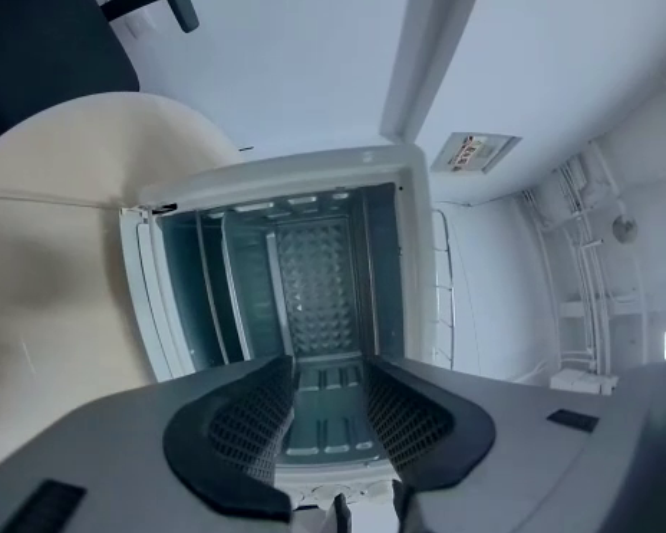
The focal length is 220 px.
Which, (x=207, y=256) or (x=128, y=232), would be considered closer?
(x=128, y=232)

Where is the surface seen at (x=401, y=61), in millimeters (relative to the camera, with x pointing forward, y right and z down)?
(694, 311, -906)

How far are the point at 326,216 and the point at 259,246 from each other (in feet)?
0.450

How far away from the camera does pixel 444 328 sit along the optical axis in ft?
5.612

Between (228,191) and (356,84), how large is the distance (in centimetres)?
105.1

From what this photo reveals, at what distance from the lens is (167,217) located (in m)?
0.168

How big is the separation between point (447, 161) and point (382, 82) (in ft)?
2.451

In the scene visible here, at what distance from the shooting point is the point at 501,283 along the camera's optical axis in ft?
5.805

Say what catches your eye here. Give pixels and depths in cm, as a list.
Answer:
- grey ribbed baking tray (327, 414): 31.5 cm

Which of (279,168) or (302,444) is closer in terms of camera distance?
(279,168)

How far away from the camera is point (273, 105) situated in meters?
0.869

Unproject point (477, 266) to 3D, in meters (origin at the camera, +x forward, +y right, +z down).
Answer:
(1.804, 1.343, 0.019)

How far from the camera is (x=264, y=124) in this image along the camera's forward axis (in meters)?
0.973

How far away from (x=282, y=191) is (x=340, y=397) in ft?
1.147

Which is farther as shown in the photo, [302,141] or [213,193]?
[302,141]

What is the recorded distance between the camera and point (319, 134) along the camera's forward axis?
1116 millimetres

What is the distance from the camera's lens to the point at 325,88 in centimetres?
81.9

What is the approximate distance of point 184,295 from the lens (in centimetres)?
19.7
